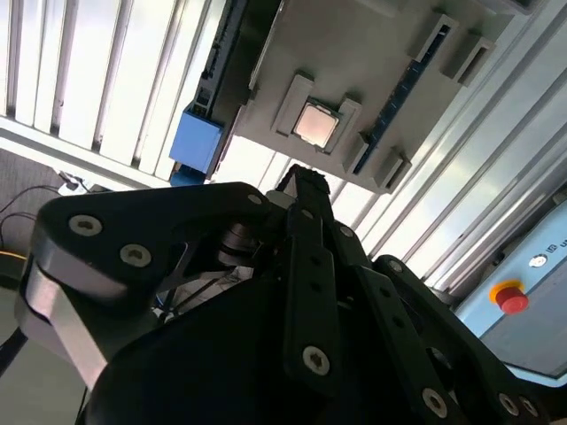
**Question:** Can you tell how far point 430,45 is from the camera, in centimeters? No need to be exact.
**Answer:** Around 27 cm

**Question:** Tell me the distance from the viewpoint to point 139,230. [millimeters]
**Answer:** Around 80 mm

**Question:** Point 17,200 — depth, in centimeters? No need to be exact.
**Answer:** Around 137 cm

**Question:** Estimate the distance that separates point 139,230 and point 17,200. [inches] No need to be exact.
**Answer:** Around 64 in

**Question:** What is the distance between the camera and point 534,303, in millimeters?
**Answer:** Around 405 mm

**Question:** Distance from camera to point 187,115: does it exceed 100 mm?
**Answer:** Yep

